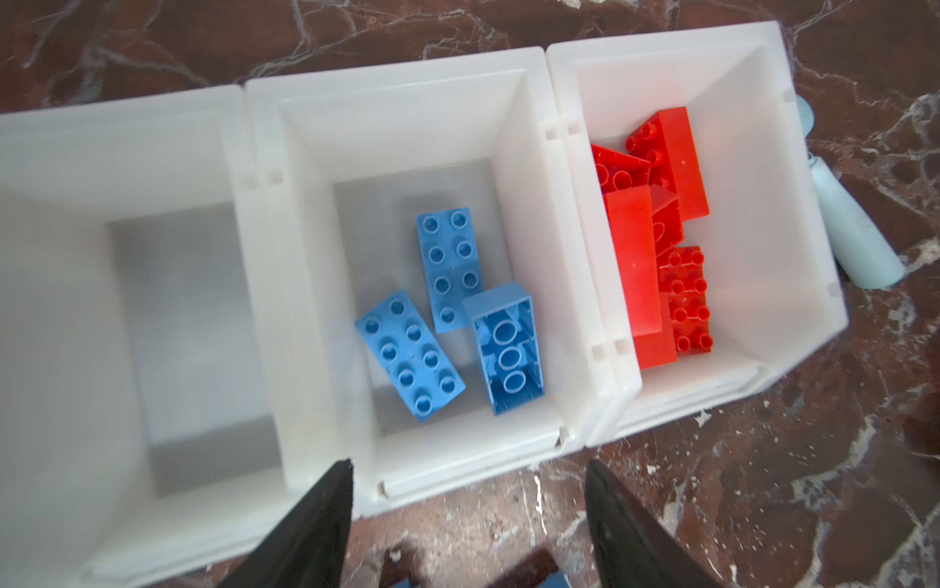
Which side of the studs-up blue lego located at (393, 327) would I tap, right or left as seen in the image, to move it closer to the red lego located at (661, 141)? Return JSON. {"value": "left"}
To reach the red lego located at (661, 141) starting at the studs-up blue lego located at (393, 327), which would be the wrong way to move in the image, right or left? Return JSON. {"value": "left"}
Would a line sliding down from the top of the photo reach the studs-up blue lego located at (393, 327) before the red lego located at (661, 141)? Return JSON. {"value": "no"}
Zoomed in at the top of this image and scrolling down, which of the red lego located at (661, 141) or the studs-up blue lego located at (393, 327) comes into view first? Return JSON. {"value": "the red lego"}
